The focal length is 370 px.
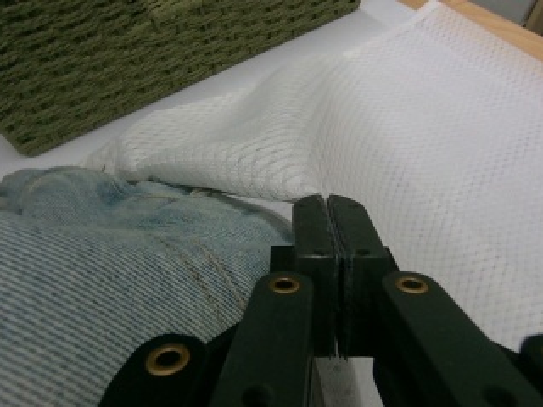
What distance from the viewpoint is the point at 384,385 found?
0.069 m

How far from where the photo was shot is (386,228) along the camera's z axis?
25.4 centimetres

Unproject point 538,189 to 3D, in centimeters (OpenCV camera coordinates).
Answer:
(19.6, -1.1, 25.8)

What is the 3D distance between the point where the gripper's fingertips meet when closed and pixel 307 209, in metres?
0.013

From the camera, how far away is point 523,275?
0.224m

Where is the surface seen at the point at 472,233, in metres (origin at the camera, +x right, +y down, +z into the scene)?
(0.138, 0.020, 0.245)

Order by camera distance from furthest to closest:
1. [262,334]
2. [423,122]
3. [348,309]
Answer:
[423,122]
[348,309]
[262,334]

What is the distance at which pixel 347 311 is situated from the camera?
7.9cm

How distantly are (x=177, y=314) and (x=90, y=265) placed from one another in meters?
0.024

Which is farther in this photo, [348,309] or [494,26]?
[494,26]

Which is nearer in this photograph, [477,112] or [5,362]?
[5,362]

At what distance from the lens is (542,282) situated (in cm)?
22.0

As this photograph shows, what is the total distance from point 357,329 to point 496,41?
1.230 ft

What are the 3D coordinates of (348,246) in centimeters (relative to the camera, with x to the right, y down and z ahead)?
(1.7, 1.0, 8.1)

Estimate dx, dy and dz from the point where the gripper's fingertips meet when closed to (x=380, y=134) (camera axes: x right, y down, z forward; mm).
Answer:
(76, -64, 191)

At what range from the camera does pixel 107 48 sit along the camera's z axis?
0.983 ft

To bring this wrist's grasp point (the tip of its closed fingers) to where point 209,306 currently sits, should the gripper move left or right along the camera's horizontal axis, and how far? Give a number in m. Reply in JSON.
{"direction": "left", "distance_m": 0.031}

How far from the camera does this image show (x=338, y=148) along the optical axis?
30.0 cm

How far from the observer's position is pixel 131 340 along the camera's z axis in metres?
0.085

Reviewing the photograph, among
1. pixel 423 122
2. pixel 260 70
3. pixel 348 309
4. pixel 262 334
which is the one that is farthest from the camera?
pixel 260 70

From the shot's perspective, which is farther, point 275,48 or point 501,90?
point 275,48

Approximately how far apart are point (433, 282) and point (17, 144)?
34.5 centimetres

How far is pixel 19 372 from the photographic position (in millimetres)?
75

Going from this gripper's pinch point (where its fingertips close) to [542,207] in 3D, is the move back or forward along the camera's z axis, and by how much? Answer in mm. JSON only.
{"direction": "forward", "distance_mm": 138}

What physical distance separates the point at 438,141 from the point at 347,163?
79 millimetres

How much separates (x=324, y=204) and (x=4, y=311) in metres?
0.080
